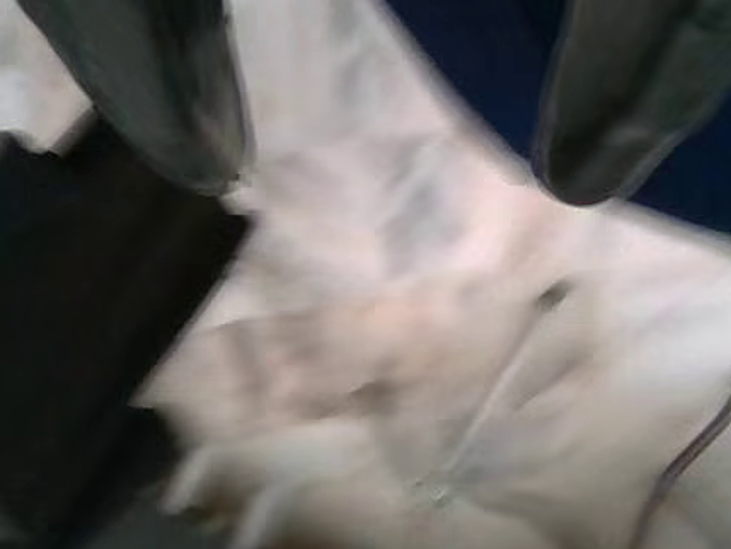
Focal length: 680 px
**Question:** Compute the depth of the point at <358, 48> in camera coordinates. Answer in a sentence.
**Answer:** It's about 35.4 in away.

**Question:** What's the camera's distance to the point at <547, 283>? Answer in a sentence.
**Answer:** I'd say 41.3 in.

**Question:** Depth-wise, which is further back, the point at <675, 106> or the point at <377, 106>? Answer in a sentence.
**Answer:** The point at <377, 106> is farther.

**Question:** Answer this for the image: the point at <554, 256> closer to the camera than the point at <667, 113>? True or false?
**Answer:** false

**Question:** Depth reading at the point at <77, 55>? Answer in a sentence.
**Answer:** That's 2.6 in.

